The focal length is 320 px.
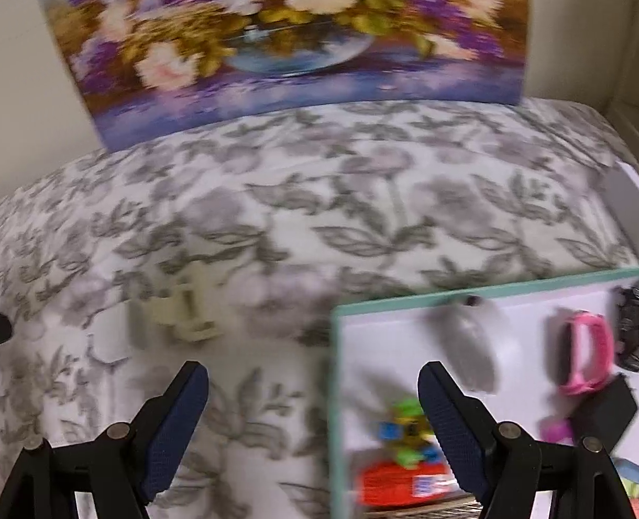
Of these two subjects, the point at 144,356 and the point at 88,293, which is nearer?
the point at 144,356

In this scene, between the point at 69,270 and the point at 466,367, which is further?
the point at 69,270

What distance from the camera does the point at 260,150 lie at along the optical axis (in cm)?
32.4

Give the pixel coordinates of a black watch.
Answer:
(635,329)

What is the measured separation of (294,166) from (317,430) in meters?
0.232

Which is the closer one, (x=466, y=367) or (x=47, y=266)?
(x=466, y=367)

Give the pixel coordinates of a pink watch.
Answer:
[585,352]

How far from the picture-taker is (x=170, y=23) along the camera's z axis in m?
0.265

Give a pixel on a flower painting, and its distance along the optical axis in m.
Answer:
(292, 15), 0.272 m

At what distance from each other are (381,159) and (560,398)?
0.253 meters

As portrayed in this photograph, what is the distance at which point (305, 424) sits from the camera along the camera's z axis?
0.184 m

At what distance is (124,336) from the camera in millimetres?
204

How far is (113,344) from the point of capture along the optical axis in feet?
0.666

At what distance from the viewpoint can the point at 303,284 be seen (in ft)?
0.763

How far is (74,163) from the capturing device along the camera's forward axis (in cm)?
41.2

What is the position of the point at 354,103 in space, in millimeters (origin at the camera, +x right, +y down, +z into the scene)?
(42, -187, 351)

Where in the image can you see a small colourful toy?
[409,436]

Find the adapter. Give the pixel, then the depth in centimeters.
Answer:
[189,313], 21.2 centimeters

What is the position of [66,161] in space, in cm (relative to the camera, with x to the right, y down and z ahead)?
(-45.4, -18.7, 43.0)

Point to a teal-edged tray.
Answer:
(496,295)

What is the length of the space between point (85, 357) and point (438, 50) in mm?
481

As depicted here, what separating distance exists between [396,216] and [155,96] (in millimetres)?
333

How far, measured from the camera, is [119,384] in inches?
8.26
